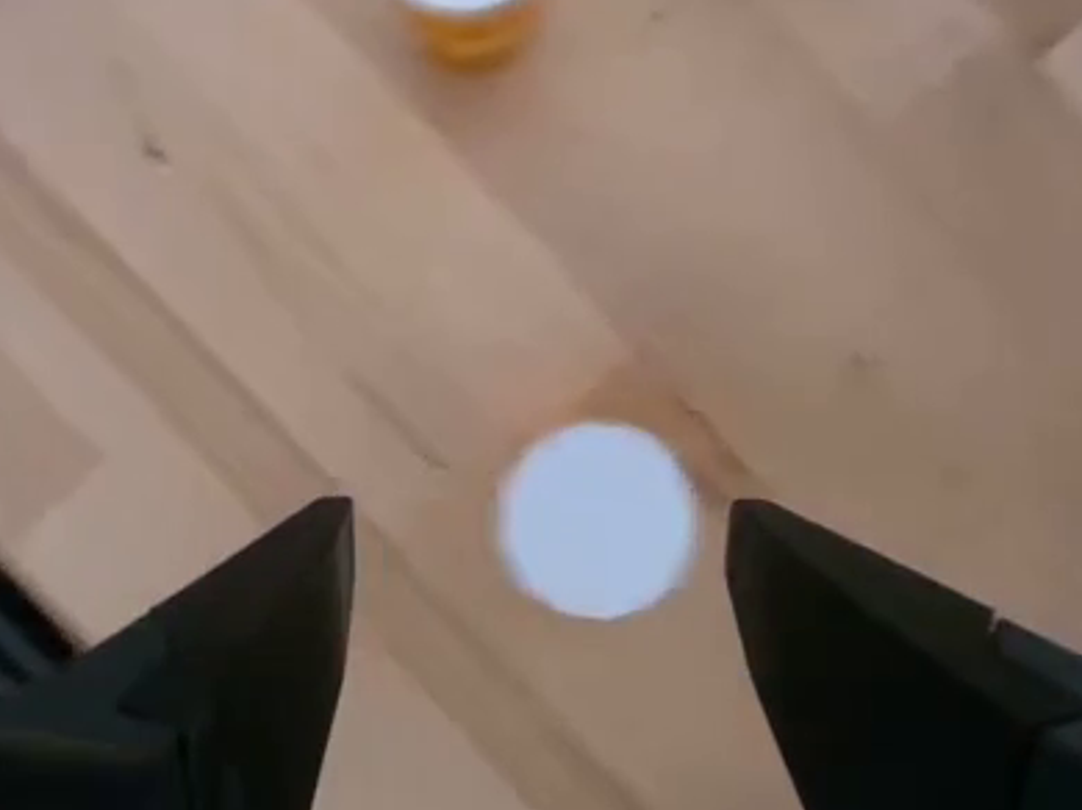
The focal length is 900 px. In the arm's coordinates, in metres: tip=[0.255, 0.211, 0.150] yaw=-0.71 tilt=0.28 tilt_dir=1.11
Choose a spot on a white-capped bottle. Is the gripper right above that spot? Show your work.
White-capped bottle: at (597, 522)
Going straight down, the gripper lands at: (544, 395)
Offset right in the image ≈ 0.013 m
Offset up in the image ≈ -0.022 m
Image right, in the arm's axes = (cos(yaw), sin(yaw)) = (cos(-0.71), sin(-0.71)) = (0.758, -0.652)
Image up, in the arm's axes = (-sin(yaw), cos(yaw)) = (0.652, 0.758)
Move = offset right × image right + offset up × image up = 0.013 × (0.758, -0.652) + (-0.022) × (0.652, 0.758) = (-0.004, -0.025) m
Goal = tip + move = (0.255, 0.211) + (-0.004, -0.025) = (0.251, 0.186) m
Distance to move = √((-0.004)² + (-0.025)²) = 0.025 m
Lined up (within 0.02 m)? 0.025 ≥ 0.02, so no
